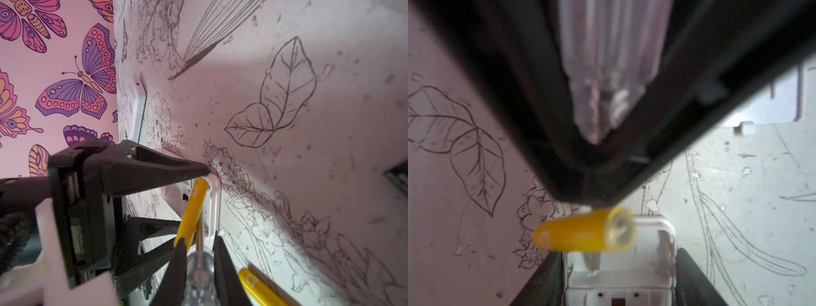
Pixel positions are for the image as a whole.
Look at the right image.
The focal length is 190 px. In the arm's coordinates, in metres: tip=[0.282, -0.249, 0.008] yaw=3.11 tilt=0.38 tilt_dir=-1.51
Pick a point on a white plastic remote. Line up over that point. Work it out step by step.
White plastic remote: at (616, 291)
Going straight down, the gripper lands at: (616, 260)
Gap right in the picture ≈ 0.000 m
Gap up in the picture ≈ -0.006 m
Picture right, in the arm's axes = (cos(yaw), sin(yaw)) = (cos(3.11), sin(3.11)) = (-1.000, 0.032)
Picture up, in the arm's axes = (-sin(yaw), cos(yaw)) = (-0.032, -1.000)
Move = gap right × picture right + gap up × picture up = 0.000 × (-1.000, 0.032) + (-0.006) × (-0.032, -1.000) = (0.000, 0.006) m
Target = tip + move = (0.282, -0.249) + (0.000, 0.006) = (0.282, -0.243) m
Length of the move = √(0.000² + 0.006²) = 0.006 m
Lined up to begin with (within 0.02 m)? 0.006 < 0.02, so yes
